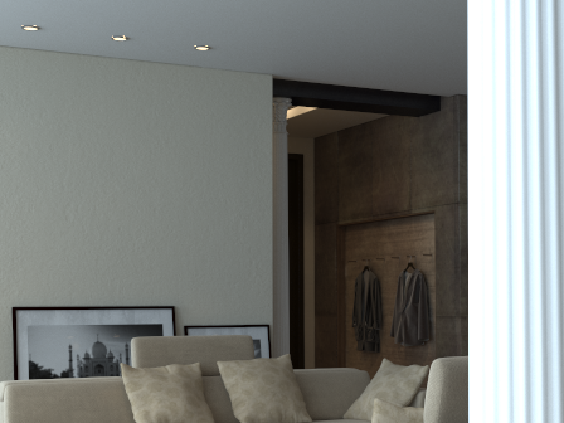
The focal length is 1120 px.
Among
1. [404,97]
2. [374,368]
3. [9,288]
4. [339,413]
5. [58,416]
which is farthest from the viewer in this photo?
[374,368]

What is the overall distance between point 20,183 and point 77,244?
59 cm

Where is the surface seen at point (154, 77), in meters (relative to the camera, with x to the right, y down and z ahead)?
(-0.96, -1.02, 8.69)

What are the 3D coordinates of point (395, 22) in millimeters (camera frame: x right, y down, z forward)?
(753, -1251, 7380)

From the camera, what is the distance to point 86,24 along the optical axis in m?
7.60

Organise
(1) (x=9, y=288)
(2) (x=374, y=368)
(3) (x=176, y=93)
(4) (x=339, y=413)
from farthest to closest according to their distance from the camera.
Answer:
(2) (x=374, y=368) → (3) (x=176, y=93) → (1) (x=9, y=288) → (4) (x=339, y=413)

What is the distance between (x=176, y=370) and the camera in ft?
22.5

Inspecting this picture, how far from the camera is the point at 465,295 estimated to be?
9.69 metres

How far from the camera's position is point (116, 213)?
8.49 metres

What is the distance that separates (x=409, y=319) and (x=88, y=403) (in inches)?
174

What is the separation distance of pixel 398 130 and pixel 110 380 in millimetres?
4849

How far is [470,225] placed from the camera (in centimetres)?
150

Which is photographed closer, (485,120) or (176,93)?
(485,120)

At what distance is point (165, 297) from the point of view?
28.2 ft

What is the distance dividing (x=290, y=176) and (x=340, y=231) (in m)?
0.94

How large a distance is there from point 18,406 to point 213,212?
273cm

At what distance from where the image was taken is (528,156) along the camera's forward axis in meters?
1.42

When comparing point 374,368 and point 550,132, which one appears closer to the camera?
point 550,132

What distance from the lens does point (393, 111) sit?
399 inches

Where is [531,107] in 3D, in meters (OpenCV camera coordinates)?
(0.32, -0.14, 1.43)

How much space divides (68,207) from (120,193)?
0.40 m

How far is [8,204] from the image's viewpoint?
8182mm

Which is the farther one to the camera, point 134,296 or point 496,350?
point 134,296
